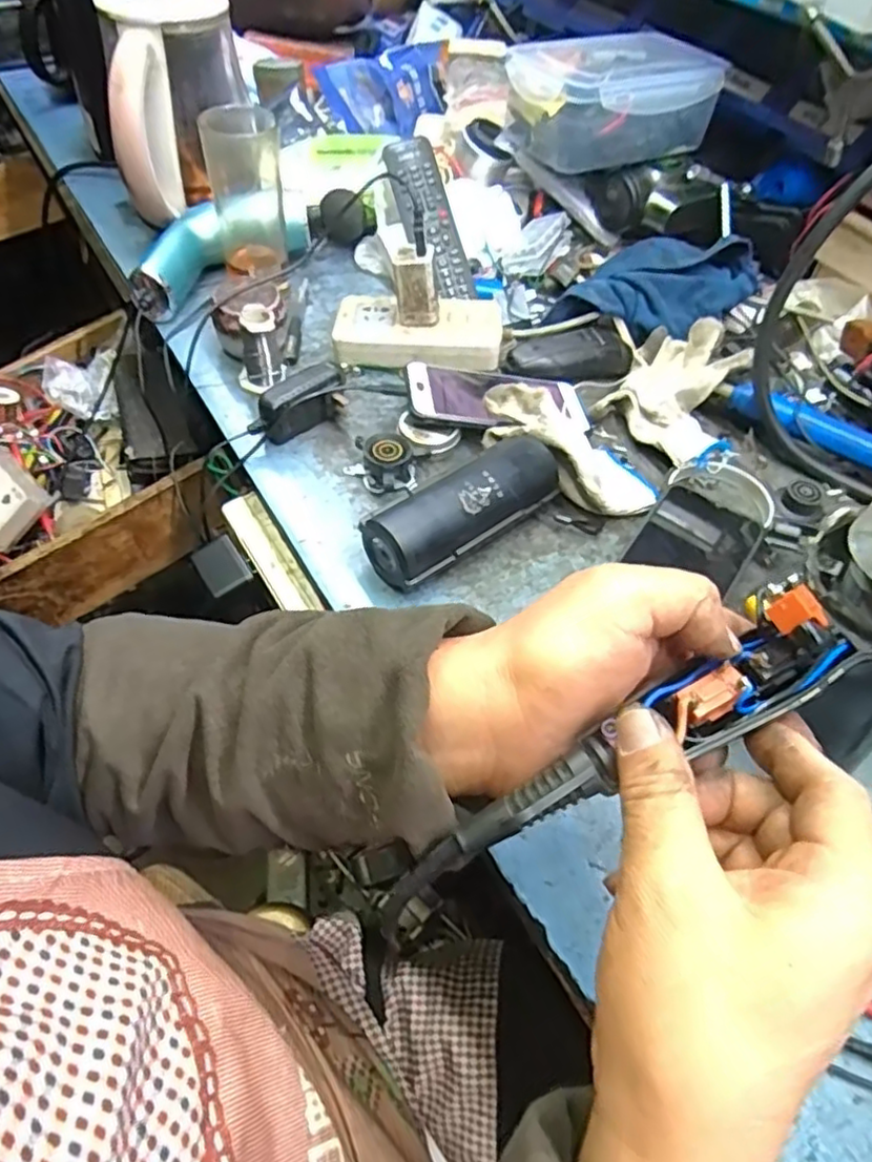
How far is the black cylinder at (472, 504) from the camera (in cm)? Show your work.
Edges: (371, 565), (553, 456)
Actual size parallel to the image plane: about 15.3 cm
Size in pixels = sqrt((553 - 371)^2 + (565 - 456)^2) = 212 px
Focal length: about 690 px
Depth = focal length * actual size / size in pixels = 690 * 15.3 / 212 = 49.8 cm
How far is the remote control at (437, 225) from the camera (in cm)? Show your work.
Edges: (402, 139), (452, 298)
Actual size parallel to the image plane: about 16.4 cm
Size in pixels = sqrt((452 - 402)^2 + (298 - 139)^2) = 167 px
Depth = focal length * actual size / size in pixels = 690 * 16.4 / 167 = 67.8 cm
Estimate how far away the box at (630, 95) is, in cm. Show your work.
Edges: (507, 106), (725, 82)
Actual size parallel to the image plane: about 22.3 cm
Size in pixels = sqrt((725 - 507)^2 + (106 - 82)^2) = 219 px
Depth = focal length * actual size / size in pixels = 690 * 22.3 / 219 = 70.3 cm
